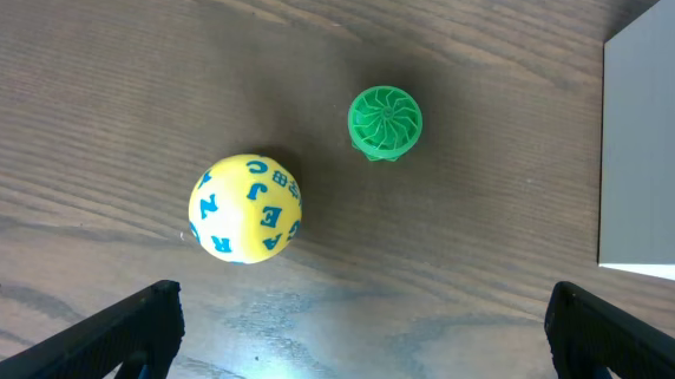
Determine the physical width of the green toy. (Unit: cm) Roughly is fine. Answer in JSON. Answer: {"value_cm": 5}
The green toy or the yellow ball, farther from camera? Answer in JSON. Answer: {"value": "green toy"}
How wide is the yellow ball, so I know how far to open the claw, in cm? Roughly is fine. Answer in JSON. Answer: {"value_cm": 6}
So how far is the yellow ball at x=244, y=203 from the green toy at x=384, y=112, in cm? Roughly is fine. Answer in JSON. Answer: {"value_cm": 11}
